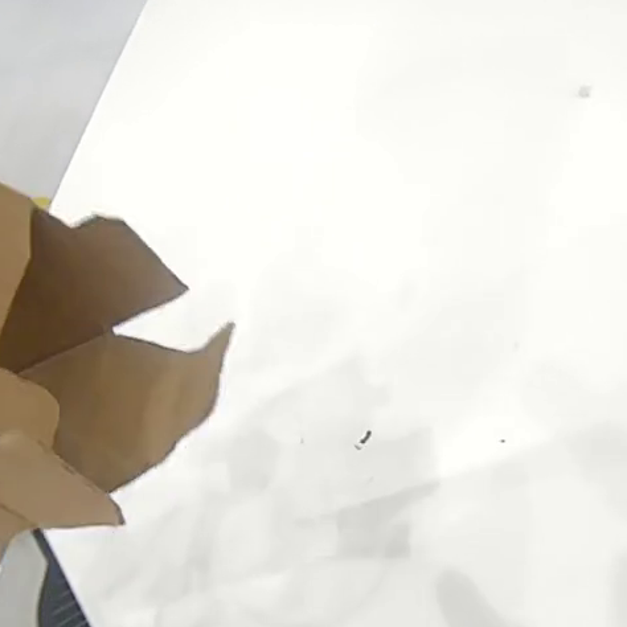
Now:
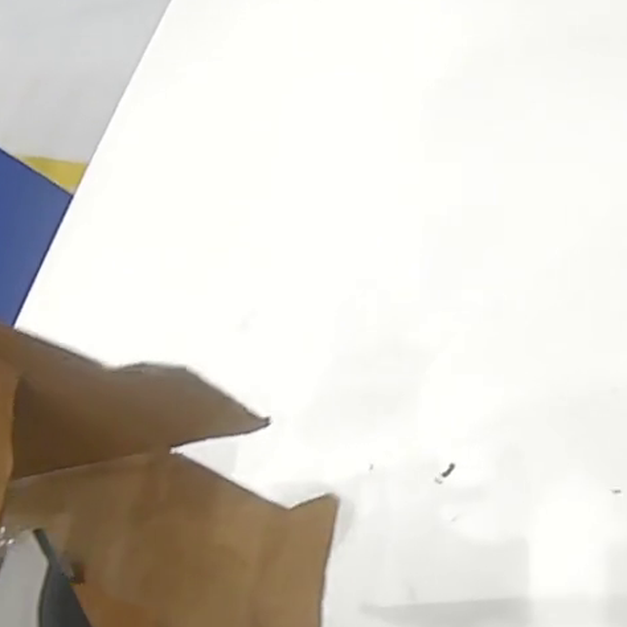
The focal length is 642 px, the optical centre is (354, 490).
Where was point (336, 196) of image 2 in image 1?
[271, 206]
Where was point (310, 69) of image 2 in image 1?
[247, 96]
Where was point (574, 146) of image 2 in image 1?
[466, 149]
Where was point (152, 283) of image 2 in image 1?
hidden
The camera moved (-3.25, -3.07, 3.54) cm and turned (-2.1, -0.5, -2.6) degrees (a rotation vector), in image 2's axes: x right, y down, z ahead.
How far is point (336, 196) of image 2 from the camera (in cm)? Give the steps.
In image 1: (271, 206)
Lens distortion: small
Corrected for the turn = (271, 206) rotated by (2.1, 0.5, 2.6) degrees = (289, 174)
Parallax in x = 289 - 336 = -47 px
Pixels from centre = 289 - 354 = -65 px
Depth = (focal length * move right - pixels from centre * move ahead) / parallax = (642 * (-3.25) - (-65) * 3.54) / (-47) = (-2086.5 - (-230.1)) / (-47) = -1856.4 / (-47) = 39.5 cm
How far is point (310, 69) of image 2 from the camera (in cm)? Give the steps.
In image 1: (247, 96)
Lens distortion: too large to triangulate
Depth ≈ 43.3 cm
